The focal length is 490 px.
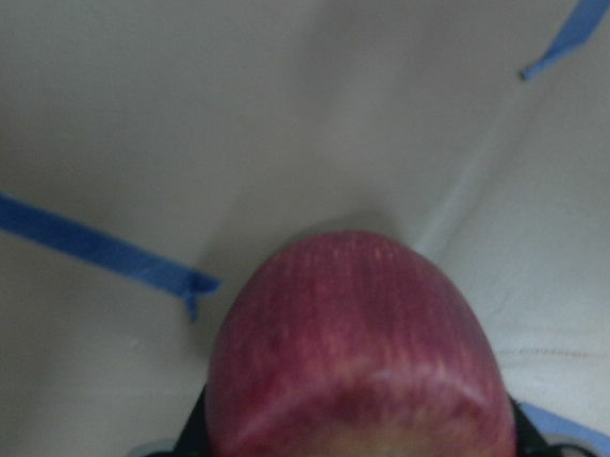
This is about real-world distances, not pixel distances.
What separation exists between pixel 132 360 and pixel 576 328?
154mm

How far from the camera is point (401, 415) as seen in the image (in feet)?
0.375

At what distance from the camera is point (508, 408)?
13.1 cm

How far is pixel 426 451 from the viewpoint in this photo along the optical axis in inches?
4.56

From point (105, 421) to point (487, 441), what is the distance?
114 millimetres

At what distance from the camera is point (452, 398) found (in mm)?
117

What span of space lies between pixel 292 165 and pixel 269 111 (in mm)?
16

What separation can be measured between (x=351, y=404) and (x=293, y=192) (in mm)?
60

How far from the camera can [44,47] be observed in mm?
119

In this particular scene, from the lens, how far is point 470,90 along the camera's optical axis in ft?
0.465

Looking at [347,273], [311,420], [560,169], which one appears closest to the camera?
[311,420]

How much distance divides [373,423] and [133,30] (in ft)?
0.363

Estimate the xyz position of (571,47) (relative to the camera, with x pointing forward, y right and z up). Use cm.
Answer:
(14.3, 7.8, 5.3)

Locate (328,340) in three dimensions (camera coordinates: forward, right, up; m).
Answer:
(0.119, 0.006, -0.027)

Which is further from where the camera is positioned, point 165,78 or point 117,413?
point 117,413

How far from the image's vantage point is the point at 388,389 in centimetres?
11.4

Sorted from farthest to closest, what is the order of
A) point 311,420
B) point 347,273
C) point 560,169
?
point 560,169 → point 347,273 → point 311,420

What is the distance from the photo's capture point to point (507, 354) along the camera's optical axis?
7.00 inches

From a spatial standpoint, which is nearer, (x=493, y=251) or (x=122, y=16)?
(x=122, y=16)

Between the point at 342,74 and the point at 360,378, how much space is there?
79 mm

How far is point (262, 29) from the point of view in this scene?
0.127 m

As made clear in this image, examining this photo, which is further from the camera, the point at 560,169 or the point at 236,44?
the point at 560,169

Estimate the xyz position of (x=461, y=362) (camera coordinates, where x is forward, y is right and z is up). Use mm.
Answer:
(124, 39, -34)
